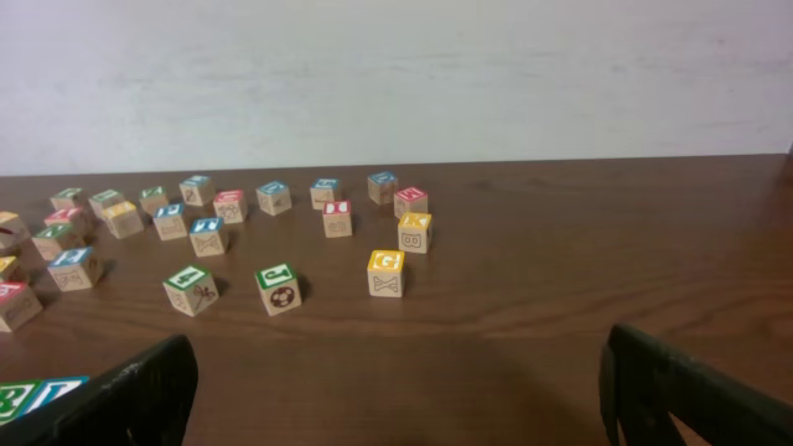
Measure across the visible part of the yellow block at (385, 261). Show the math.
Real span ≈ 2.9 cm
Edges: (371, 261), (403, 261)
Apparent span = 403 − 371 = 32 px
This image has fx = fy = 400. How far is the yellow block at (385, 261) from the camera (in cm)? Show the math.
Distance = focal length × real span ÷ apparent span = 400 × 2.9 ÷ 32 = 36.2 cm
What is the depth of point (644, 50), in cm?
54.8
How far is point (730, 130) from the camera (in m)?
0.600
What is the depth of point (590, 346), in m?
0.305
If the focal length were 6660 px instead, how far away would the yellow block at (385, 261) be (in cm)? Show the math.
Distance = focal length × real span ÷ apparent span = 6660 × 2.9 ÷ 32 = 603.6 cm
